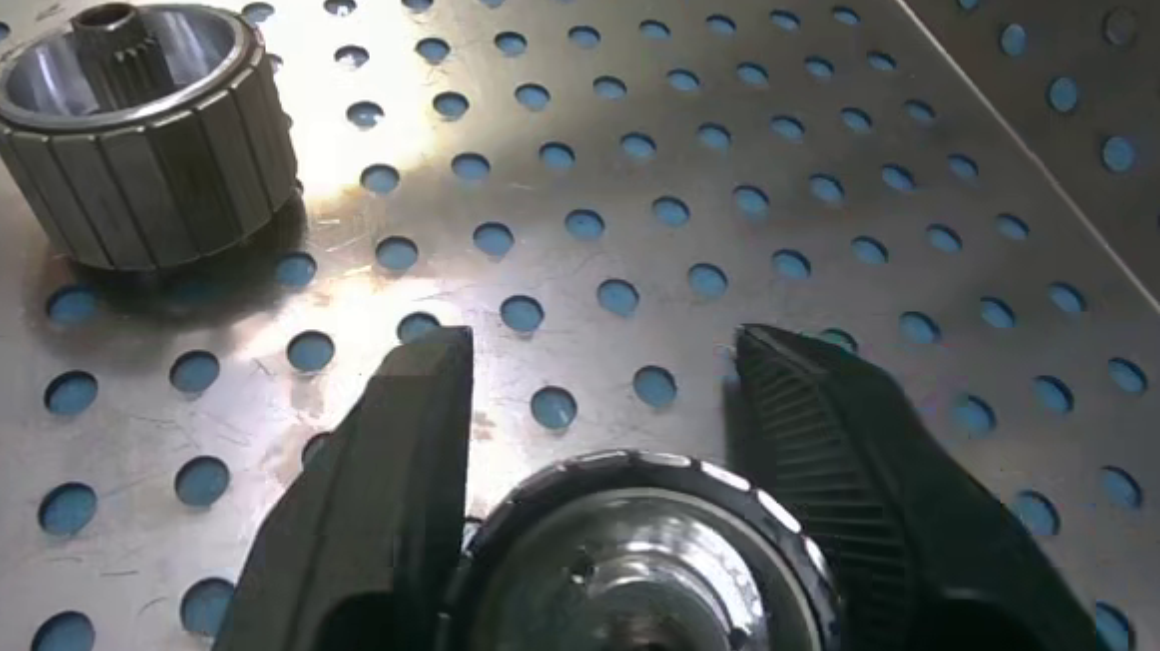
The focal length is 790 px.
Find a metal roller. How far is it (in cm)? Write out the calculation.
Pixel: (136, 124)
Endpoints: (31, 203), (269, 62)
Size in pixels = sqrt((269 - 31)^2 + (203 - 62)^2) = 277 px
True size: about 3.7 cm
Distance from the camera = focal length * true size / size in pixels = 790 * 3.7 / 277 = 10.6 cm
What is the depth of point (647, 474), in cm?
7.8
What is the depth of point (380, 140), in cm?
13.7
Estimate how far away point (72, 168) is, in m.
0.10
